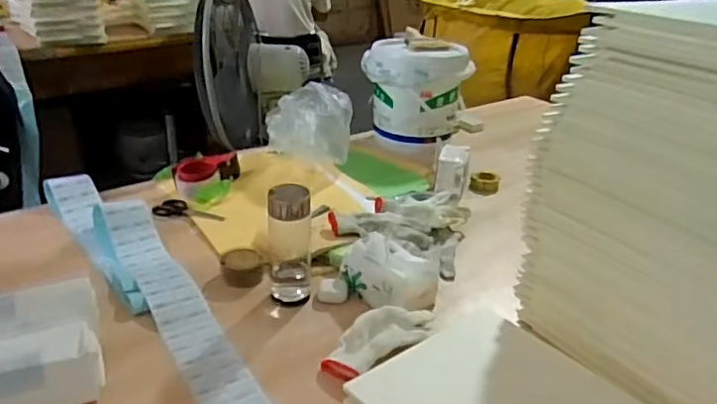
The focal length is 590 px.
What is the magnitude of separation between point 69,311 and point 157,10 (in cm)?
208.9

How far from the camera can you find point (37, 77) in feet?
7.930

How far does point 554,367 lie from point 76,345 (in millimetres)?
590

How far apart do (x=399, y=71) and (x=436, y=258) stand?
1.766 feet

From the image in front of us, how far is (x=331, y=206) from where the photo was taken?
1.210 metres

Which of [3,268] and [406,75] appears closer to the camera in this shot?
[3,268]

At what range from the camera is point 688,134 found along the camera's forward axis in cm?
65.7

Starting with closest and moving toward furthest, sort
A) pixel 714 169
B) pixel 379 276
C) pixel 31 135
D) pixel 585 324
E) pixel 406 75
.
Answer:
pixel 714 169, pixel 585 324, pixel 379 276, pixel 406 75, pixel 31 135

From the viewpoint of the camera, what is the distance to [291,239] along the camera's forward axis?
0.901 meters

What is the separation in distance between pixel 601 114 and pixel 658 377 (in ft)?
1.109

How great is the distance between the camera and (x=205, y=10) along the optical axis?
1.302 m

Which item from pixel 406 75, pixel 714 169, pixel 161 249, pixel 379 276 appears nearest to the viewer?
pixel 714 169

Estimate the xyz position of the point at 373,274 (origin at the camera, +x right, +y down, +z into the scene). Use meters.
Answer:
(0.024, 0.114, 0.925)

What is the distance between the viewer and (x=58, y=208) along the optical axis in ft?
3.771

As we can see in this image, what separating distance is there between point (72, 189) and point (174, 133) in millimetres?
1721

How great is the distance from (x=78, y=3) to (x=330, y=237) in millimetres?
1829

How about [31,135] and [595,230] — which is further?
[31,135]

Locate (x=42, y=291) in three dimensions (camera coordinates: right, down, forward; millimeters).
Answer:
(-431, 122, 806)

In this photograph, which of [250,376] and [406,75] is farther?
[406,75]

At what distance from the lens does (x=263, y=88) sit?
1.492 metres

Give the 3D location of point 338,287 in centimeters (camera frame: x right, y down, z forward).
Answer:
(-3.2, 13.6, 93.9)

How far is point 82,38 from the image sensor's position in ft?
7.627

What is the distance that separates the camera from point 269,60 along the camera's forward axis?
57.67 inches
